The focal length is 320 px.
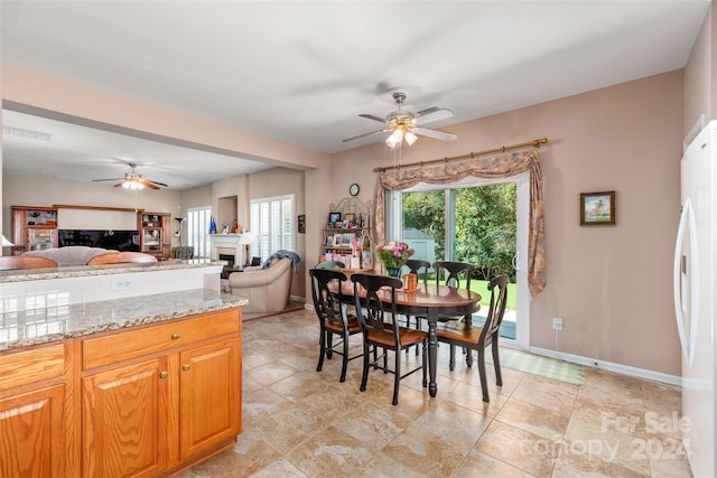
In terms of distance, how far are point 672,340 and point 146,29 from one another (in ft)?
16.2

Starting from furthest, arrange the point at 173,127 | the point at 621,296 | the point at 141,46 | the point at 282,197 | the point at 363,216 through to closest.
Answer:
the point at 282,197
the point at 363,216
the point at 173,127
the point at 621,296
the point at 141,46

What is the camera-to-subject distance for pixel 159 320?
1.64 metres

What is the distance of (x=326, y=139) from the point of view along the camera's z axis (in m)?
4.87

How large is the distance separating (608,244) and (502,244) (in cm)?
103

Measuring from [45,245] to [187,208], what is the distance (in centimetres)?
338

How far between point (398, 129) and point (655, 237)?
2.52 metres

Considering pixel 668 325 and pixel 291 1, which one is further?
pixel 668 325

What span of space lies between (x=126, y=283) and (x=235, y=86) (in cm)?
212

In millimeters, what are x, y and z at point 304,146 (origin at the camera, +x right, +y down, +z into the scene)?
(-877, -1501, 5238)

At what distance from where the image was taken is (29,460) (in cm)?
131

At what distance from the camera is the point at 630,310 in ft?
10.0

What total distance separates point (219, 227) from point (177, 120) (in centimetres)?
522

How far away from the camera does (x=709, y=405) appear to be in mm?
1423

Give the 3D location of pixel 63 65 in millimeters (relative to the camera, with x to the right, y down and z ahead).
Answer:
(-2502, -1472, 2750)

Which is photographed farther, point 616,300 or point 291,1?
point 616,300

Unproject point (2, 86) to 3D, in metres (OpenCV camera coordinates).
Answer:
(-2.95, -1.26, 2.69)

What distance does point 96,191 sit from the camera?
8828 millimetres

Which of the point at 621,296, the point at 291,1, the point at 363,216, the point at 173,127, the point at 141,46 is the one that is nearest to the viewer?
the point at 291,1

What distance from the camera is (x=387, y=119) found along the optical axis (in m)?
3.04

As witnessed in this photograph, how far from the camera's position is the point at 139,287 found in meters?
2.08

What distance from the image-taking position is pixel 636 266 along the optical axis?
302 cm
